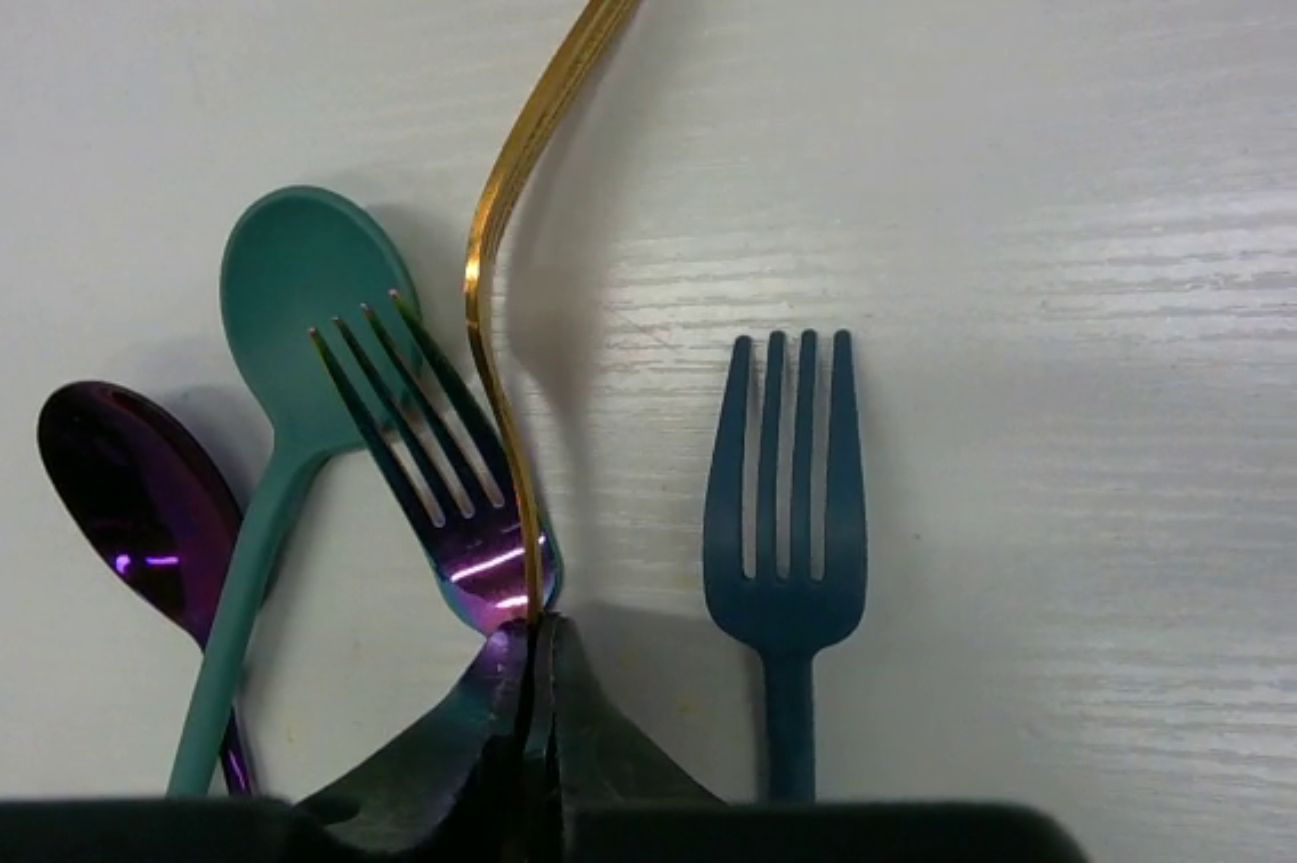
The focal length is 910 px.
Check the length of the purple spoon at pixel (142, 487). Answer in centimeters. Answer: 4.5
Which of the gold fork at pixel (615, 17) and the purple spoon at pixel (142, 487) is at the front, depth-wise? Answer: gold fork
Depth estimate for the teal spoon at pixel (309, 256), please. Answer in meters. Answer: 0.153
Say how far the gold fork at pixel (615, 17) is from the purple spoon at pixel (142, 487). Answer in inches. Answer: 4.5
